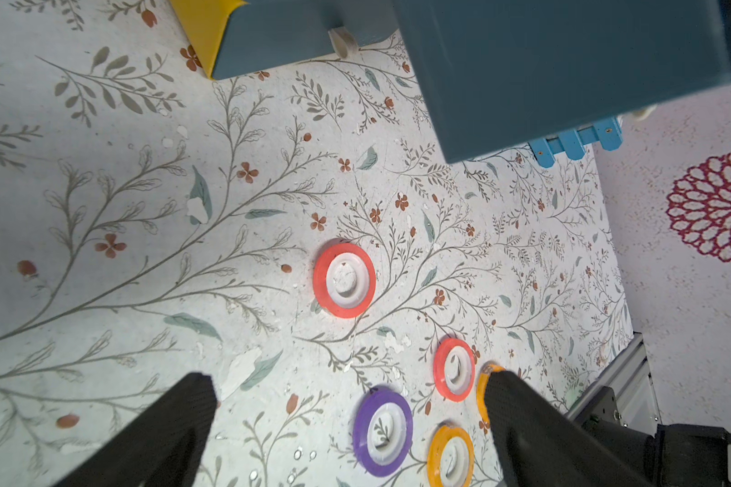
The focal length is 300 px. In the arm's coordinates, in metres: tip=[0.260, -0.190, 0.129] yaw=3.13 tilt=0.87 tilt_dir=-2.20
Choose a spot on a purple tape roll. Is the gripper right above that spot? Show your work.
Purple tape roll: pixel (380, 457)
Spot straight below the gripper: (248, 333)
Gap right in the image: about 0.105 m
Gap up in the image: about -0.095 m
Image right, in the arm's axes = (cos(yaw), sin(yaw)) = (cos(3.13), sin(3.13)) = (-1.000, 0.012)
Image up, in the arm's axes = (-sin(yaw), cos(yaw)) = (-0.012, -1.000)
Move = gap right * image right + gap up * image up = 0.105 * (-1.000, 0.012) + (-0.095) * (-0.012, -1.000) = (-0.104, 0.096) m
New position = tip + move = (0.260, -0.190) + (-0.104, 0.096) = (0.156, -0.094) m
Length of the move = sqrt((-0.104)^2 + 0.096^2) = 0.142 m
Lined up (within 0.02 m)? 0.142 >= 0.02, so no
